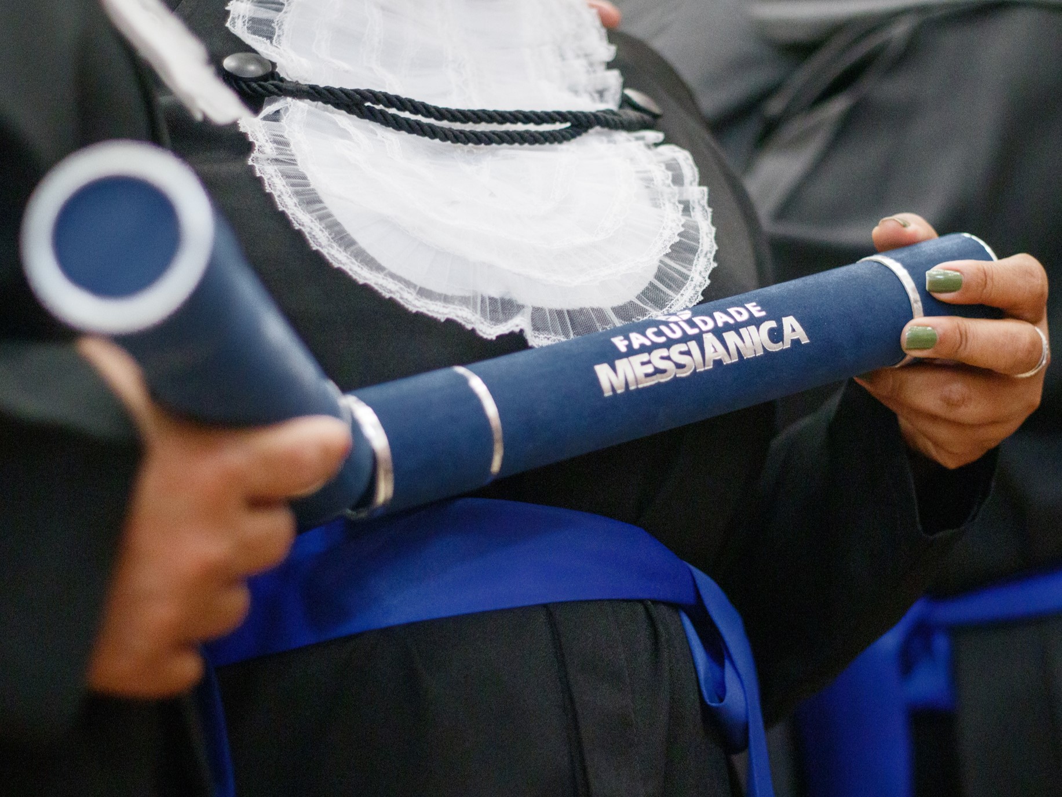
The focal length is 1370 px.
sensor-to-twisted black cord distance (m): 0.565
